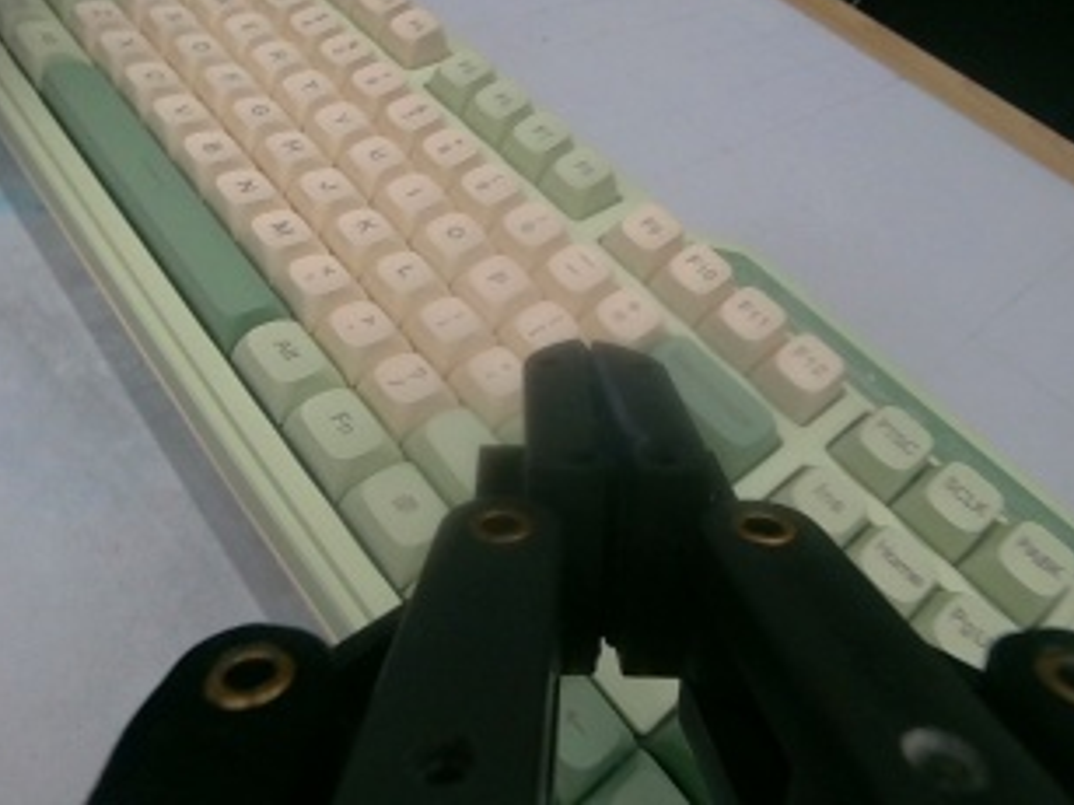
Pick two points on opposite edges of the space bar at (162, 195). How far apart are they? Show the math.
Real size ≈ 1.8 cm
Edges: (128, 219), (185, 179)
Size in pixels = sqrt((185 - 128)^2 + (219 - 179)^2) = 70 px
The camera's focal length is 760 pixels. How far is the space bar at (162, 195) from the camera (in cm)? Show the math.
Distance = focal length * real size / size in pixels = 760 * 1.8 / 70 = 19.5 cm
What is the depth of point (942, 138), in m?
0.362
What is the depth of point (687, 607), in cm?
7.8
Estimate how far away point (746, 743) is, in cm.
6.5
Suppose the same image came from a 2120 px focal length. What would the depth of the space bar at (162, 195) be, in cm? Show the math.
Distance = focal length * real size / size in pixels = 2120 * 1.8 / 70 = 54.5 cm
